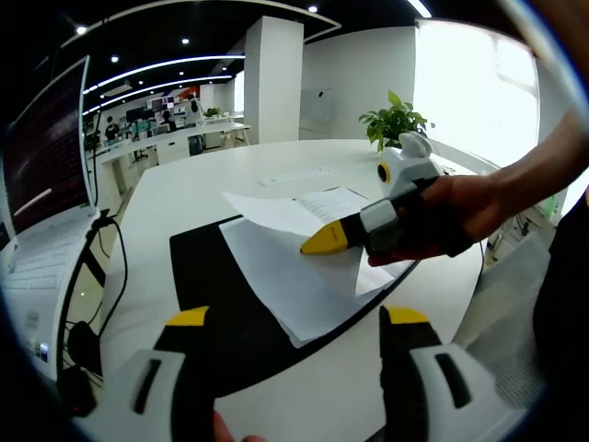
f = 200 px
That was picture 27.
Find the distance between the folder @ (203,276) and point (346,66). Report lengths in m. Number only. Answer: 3.45
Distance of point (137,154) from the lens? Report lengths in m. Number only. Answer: 4.02
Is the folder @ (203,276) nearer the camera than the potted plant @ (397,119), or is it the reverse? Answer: folder
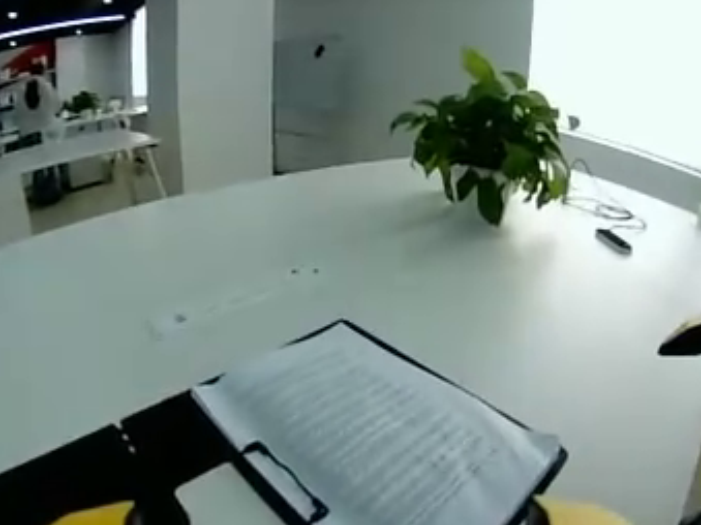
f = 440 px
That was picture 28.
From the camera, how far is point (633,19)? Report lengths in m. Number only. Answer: 1.72
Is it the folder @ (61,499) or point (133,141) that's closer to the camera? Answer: folder @ (61,499)
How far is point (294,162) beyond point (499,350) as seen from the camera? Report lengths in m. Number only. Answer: 3.30
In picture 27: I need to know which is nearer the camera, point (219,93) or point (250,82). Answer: point (250,82)
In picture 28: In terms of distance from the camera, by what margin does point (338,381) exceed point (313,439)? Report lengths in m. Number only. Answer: 0.08
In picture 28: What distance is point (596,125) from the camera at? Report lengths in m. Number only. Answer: 2.09
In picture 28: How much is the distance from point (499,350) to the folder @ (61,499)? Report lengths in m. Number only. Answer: 0.50
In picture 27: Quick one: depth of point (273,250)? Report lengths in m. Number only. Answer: 0.33
